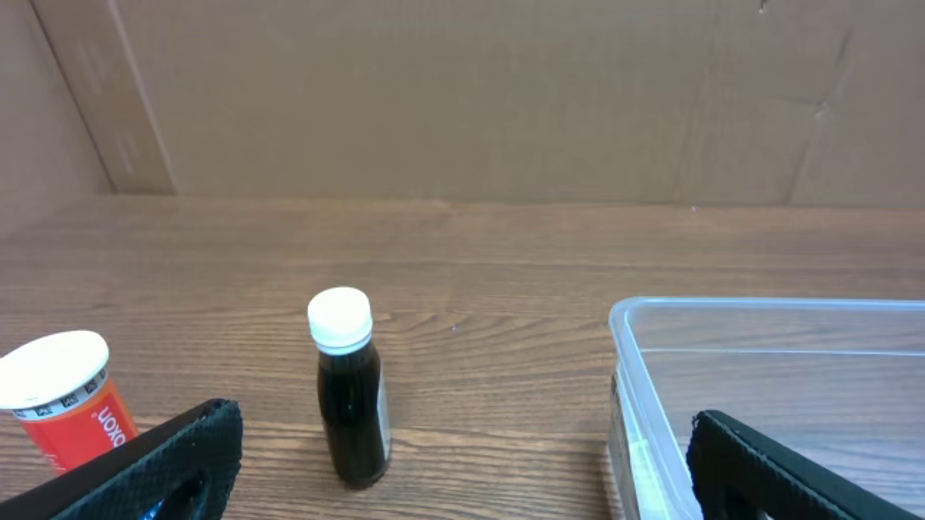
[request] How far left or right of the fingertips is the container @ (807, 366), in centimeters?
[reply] right 19.7
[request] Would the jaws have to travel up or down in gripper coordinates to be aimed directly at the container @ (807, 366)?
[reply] down
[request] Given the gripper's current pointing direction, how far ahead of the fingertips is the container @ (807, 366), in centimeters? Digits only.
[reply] 14.3
